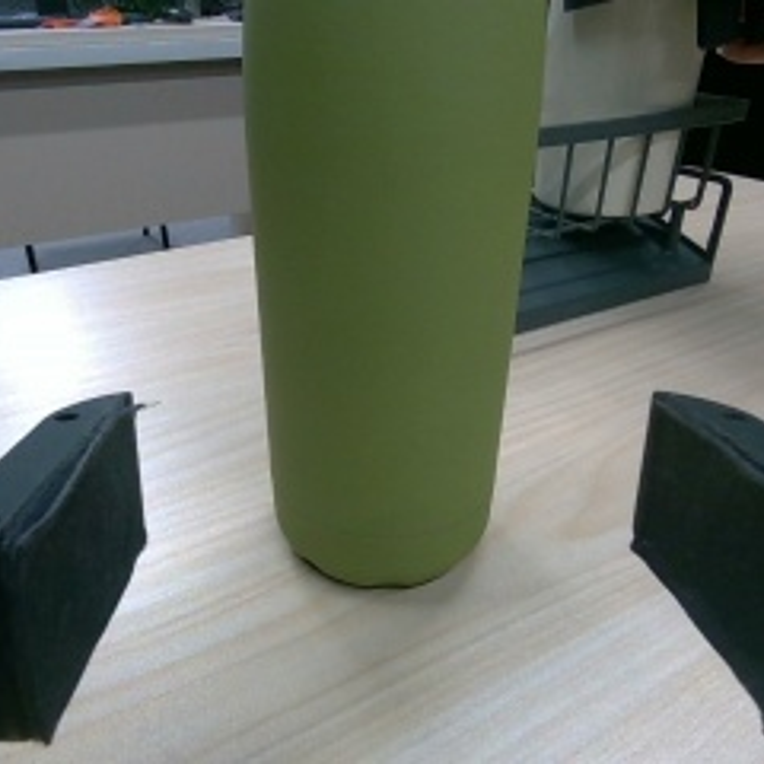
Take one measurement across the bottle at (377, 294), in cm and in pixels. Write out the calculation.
Physical size ≈ 6.7 cm
Opposite edges: (259, 294), (517, 294)
Apparent size = 517 − 259 = 258 px
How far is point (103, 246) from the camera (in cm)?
239.1
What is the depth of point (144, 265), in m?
0.484
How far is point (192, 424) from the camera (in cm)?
30.0
